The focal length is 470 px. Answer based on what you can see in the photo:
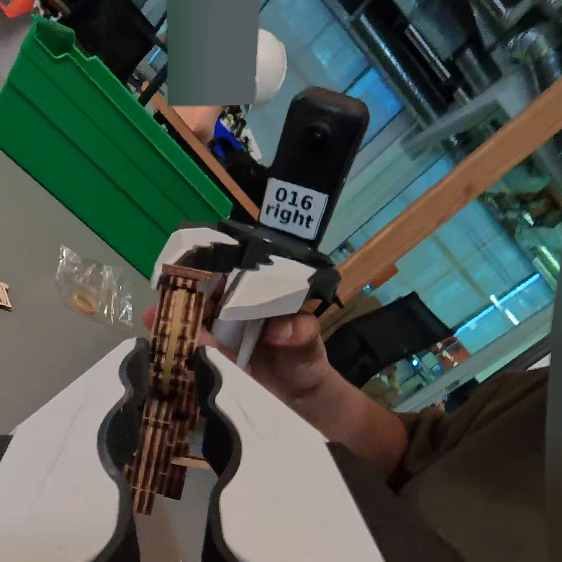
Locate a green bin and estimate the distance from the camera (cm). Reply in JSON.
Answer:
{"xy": [97, 147], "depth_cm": 43.5}

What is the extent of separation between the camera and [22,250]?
0.315 metres

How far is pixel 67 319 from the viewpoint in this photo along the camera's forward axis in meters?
0.299

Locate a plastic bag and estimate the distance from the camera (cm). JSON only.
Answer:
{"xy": [91, 286], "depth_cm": 34.0}

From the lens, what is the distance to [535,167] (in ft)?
16.711

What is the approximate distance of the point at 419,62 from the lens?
232.33 inches

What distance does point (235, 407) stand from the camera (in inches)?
3.95

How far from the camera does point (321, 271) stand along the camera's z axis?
0.925 ft

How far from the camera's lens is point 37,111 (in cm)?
41.4

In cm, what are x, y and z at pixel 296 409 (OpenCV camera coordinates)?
(0.9, 9.7, 34.3)

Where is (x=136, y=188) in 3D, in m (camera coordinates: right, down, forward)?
(-0.142, -0.084, 0.457)

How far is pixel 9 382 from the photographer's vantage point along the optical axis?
0.205m
